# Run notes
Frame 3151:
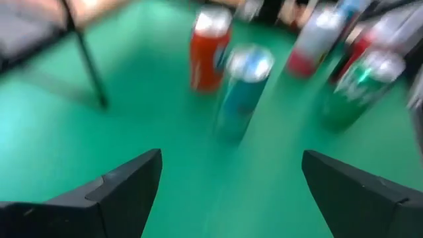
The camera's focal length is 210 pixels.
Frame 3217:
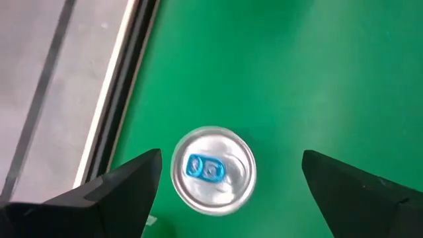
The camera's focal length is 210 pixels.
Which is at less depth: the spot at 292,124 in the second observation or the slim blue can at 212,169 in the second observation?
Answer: The slim blue can at 212,169 in the second observation is the nearer one.
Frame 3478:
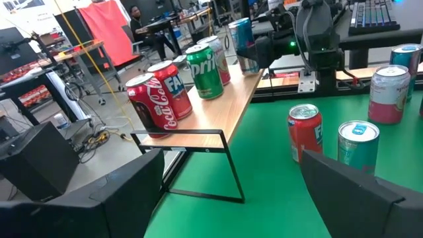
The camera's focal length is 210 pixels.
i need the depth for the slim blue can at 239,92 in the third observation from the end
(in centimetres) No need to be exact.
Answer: It's 26 cm away.
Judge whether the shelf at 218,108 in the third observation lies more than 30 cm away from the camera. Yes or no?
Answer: yes
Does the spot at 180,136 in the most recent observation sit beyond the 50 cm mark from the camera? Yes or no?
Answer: no
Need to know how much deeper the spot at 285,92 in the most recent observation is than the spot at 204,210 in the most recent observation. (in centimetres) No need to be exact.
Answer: 28 cm, approximately.
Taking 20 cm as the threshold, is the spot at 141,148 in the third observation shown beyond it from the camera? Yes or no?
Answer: yes
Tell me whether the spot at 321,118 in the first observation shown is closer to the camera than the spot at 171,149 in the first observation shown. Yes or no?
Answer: no
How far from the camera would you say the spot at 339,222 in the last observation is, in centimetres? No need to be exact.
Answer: Approximately 8 cm.
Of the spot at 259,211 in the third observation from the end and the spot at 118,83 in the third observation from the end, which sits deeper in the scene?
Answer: The spot at 118,83 in the third observation from the end, it's more distant.
